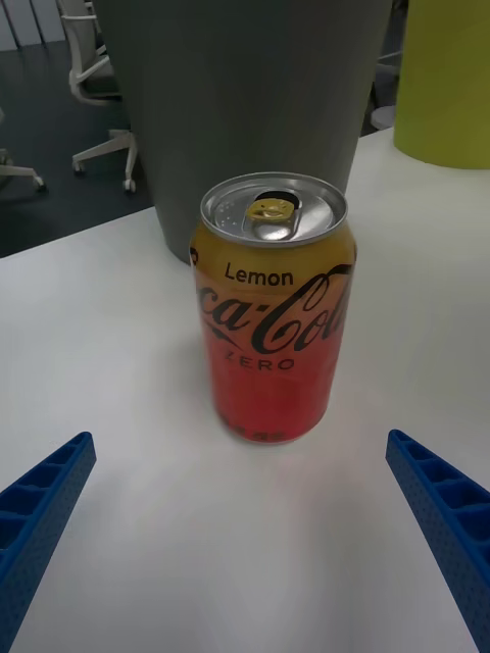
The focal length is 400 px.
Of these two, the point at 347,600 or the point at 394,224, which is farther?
the point at 394,224

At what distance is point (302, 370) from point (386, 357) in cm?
10.5

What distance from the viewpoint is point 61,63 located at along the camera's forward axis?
4.176m

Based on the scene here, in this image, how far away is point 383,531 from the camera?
175mm

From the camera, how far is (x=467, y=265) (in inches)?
12.40

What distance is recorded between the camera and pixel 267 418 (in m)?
0.187

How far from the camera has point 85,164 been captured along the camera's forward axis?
2.285 metres

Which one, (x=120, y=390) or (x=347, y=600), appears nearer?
(x=347, y=600)

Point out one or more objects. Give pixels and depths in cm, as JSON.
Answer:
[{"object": "gray bin", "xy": [246, 92], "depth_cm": 21.6}, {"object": "can", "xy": [274, 317], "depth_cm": 14.1}]

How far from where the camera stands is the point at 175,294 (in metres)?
0.304

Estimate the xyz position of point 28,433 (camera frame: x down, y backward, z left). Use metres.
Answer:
(0.058, -0.221, 0.119)

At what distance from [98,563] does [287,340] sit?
0.126 m

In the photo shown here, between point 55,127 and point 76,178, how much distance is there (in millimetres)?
930

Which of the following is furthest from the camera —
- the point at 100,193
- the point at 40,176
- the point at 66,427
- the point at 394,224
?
the point at 40,176

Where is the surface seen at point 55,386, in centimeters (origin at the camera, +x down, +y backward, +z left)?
(3.5, -24.4, 11.5)

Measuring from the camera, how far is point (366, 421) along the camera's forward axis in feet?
0.707

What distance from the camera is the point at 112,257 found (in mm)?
346

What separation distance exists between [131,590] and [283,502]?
2.89 inches
